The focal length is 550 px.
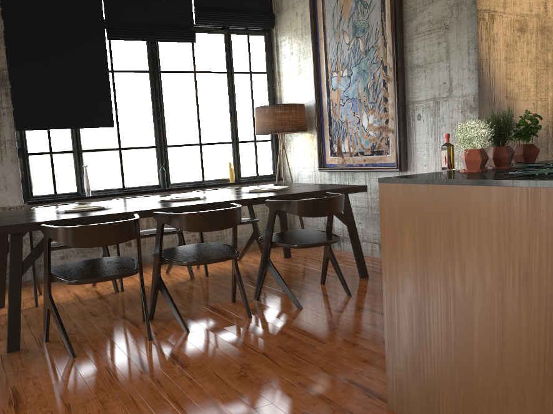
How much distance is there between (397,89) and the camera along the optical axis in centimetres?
626

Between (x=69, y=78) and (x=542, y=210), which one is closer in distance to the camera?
(x=542, y=210)

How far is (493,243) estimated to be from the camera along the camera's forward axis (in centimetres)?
231

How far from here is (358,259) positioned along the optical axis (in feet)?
19.7

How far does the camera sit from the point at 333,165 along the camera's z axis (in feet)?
24.7

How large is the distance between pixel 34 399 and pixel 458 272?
2.64 metres

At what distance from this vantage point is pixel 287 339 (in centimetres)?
422

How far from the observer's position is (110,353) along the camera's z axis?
4116 millimetres

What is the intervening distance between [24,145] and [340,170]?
159 inches

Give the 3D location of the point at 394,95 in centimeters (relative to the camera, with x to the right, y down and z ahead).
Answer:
(132, -125, 629)

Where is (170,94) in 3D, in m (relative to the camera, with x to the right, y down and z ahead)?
(-1.50, -1.59, 7.85)

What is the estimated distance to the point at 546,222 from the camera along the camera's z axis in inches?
82.8

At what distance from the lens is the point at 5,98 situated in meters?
6.68

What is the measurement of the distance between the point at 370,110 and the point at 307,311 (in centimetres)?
295

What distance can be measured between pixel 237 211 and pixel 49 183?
3592mm

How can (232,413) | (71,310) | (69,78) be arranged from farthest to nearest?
1. (69,78)
2. (71,310)
3. (232,413)

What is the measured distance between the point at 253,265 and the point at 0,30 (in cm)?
419

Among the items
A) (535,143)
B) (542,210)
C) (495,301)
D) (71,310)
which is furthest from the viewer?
(535,143)

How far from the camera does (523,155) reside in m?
3.13

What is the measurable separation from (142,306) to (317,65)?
438 cm

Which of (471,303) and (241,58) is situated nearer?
(471,303)

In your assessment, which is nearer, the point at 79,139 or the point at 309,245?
the point at 309,245

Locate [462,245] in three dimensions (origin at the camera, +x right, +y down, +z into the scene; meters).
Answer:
(0.82, 0.17, 2.46)
